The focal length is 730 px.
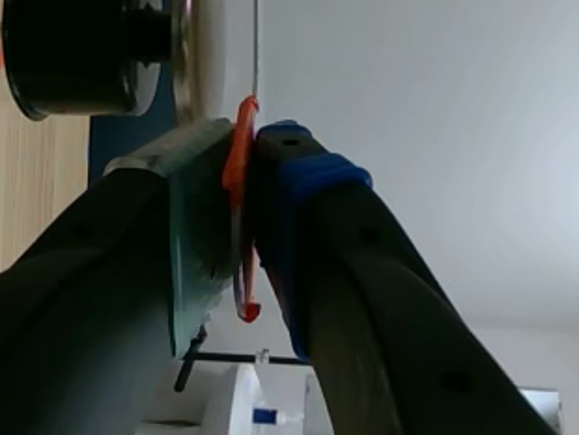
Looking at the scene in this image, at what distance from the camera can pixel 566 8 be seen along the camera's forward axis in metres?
1.25

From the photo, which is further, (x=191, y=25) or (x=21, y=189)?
(x=21, y=189)

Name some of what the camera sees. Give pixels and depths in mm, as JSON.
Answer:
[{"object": "black stopper", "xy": [83, 27], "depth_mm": 145}, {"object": "metal cap", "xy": [197, 27], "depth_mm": 143}]

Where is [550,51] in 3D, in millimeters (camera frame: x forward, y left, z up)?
(1348, -496, 315)

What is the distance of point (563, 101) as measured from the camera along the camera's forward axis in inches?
58.12

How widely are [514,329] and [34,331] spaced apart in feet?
8.88

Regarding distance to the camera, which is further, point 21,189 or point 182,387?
point 182,387

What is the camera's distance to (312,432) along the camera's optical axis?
2.64 metres

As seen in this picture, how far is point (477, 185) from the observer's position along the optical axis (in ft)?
5.87

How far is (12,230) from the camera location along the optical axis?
1.445 feet

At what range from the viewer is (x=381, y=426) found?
0.233 feet

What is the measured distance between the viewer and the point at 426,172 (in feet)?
5.76

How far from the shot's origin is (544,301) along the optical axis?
2386 millimetres

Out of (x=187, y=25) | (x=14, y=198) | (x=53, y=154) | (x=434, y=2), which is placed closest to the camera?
(x=187, y=25)

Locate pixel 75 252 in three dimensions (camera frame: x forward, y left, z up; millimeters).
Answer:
(86, 25, -4)

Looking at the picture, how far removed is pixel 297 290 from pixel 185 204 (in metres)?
0.02

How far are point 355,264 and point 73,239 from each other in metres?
0.03

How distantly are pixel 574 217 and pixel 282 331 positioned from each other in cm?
114.5
